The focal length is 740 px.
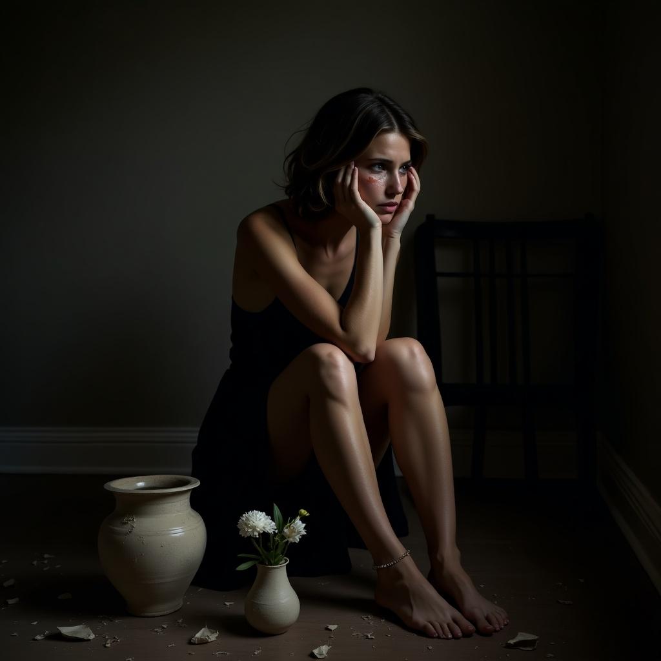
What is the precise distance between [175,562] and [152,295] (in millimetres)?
1532

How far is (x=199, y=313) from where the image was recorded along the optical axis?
281cm

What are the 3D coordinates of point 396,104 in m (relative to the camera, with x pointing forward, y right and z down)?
(1.80, 0.16, -0.55)

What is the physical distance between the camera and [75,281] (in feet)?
9.34

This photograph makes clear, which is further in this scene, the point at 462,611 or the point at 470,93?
the point at 470,93

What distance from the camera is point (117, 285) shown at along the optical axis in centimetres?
283

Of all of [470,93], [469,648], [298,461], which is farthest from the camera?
[470,93]

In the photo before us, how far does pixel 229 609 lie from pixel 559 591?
2.37ft

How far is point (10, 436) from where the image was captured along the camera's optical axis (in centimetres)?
287

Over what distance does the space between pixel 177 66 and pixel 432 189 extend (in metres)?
1.05

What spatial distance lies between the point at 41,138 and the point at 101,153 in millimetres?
240

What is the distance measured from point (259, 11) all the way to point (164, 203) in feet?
2.59

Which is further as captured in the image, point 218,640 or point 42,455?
point 42,455

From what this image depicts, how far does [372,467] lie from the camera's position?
5.08ft

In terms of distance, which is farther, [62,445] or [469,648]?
[62,445]

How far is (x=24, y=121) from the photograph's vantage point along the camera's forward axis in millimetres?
2818

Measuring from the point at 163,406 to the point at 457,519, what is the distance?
4.01 ft

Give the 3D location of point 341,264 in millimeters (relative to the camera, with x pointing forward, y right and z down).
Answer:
(1913, 29, -170)

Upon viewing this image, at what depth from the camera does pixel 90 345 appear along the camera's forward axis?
2852mm

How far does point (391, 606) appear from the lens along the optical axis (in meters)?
1.48

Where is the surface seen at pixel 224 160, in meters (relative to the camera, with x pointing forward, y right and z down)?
(2.78, -0.40, -0.64)

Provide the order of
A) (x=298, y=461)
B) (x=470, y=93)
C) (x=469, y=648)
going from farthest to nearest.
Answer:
(x=470, y=93) > (x=298, y=461) > (x=469, y=648)

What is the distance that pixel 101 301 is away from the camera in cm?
284
